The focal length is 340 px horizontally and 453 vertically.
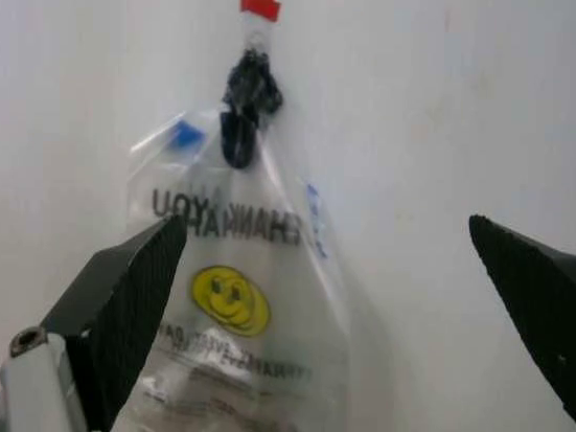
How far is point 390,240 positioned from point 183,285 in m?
0.303

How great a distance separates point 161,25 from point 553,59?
549 millimetres

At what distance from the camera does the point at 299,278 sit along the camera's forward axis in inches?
16.97

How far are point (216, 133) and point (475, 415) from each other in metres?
0.484

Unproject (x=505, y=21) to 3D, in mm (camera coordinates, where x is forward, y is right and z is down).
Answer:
(443, 289, -194)

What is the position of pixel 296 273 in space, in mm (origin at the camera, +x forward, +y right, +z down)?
(432, 11, 55)

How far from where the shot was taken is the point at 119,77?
52.4 cm

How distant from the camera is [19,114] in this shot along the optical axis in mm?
553

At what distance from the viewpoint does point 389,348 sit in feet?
1.623

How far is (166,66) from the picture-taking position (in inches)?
20.19

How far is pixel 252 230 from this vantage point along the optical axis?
0.458 metres

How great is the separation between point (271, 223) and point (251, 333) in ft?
0.381

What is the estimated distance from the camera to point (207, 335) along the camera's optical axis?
0.483 metres

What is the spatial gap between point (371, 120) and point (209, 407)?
0.378 metres

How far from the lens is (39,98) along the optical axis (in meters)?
0.546

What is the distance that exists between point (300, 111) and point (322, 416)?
0.312m

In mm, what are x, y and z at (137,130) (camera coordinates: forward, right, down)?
(526, -234, -100)

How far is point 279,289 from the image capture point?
0.440 metres
